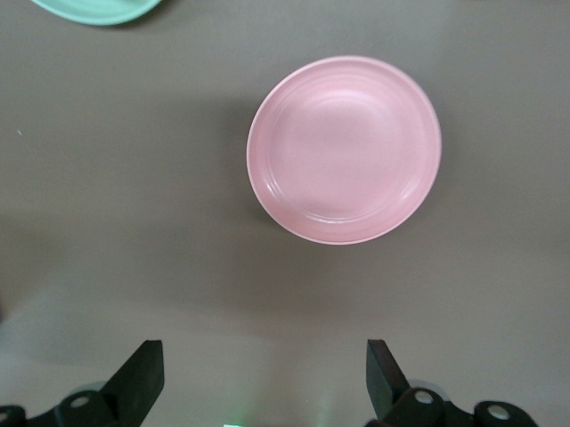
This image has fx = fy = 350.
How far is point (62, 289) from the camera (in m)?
0.476
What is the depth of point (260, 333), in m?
0.494
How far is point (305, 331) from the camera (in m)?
0.489
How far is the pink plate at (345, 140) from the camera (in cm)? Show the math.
Actual size ≈ 19.7 cm
Edges: (248, 150), (440, 150)
Apparent size = 440 - 248 = 192 px
Depth = focal length * actual size / apparent size = 350 * 19.7 / 192 = 35.9 cm
